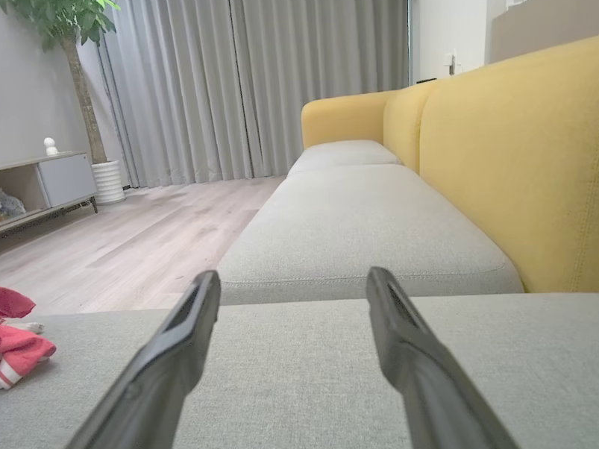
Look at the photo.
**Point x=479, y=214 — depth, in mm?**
856 millimetres

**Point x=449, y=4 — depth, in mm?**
2101 millimetres

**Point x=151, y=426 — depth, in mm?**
64 millimetres

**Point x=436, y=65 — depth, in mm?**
2422 millimetres

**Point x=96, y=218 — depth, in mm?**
2747 millimetres

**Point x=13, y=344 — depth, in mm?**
350 millimetres

